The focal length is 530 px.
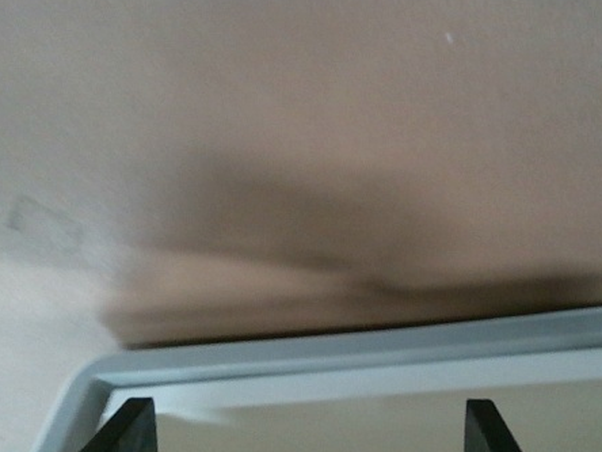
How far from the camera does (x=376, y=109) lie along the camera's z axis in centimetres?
14.8

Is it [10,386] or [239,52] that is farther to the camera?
[10,386]

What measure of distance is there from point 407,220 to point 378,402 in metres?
0.08

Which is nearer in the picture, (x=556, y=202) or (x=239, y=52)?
(x=239, y=52)

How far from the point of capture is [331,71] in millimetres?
142

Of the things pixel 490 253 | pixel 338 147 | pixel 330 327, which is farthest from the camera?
pixel 330 327

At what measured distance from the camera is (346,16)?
5.15 inches

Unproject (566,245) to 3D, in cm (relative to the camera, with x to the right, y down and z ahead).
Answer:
(9.2, 0.7, 17.4)

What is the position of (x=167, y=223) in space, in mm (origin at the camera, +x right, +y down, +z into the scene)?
(-46, -1, 188)

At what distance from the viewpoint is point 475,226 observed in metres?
0.17

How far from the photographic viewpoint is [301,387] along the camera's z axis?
214 mm

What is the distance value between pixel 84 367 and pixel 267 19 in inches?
6.93

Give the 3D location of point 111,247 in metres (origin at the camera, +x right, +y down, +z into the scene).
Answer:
(-0.069, 0.008, 0.200)

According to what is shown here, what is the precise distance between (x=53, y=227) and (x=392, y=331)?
134mm

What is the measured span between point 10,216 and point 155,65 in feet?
0.29

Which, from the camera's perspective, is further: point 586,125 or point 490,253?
point 490,253

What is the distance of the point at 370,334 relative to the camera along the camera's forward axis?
214 millimetres

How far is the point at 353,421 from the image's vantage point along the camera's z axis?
0.23m

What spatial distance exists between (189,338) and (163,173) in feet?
0.30

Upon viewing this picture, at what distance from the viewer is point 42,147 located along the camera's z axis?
171 mm

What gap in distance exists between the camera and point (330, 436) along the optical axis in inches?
9.30

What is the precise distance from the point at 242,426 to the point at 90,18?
0.572 feet

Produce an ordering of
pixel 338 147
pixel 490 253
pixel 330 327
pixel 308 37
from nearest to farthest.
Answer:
pixel 308 37 → pixel 338 147 → pixel 490 253 → pixel 330 327
